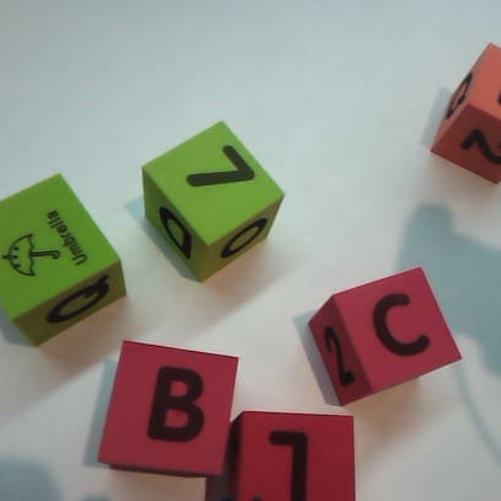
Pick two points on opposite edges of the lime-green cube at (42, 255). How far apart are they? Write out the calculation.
True span ≈ 6.5 cm
Edges: (8, 197), (80, 319)
Span in the image = √((80 - 8)² + (319 - 197)²) = 142 px
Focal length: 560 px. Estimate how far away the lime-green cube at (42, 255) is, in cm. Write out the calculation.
Depth = focal length · true span / span in the image = 560 · 6.5 / 142 = 25.6 cm
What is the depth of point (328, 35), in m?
0.382
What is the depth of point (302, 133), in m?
0.353
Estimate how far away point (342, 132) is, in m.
0.360
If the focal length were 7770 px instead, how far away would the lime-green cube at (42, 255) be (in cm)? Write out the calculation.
Depth = focal length · true span / span in the image = 7770 · 6.5 / 142 = 355.7 cm
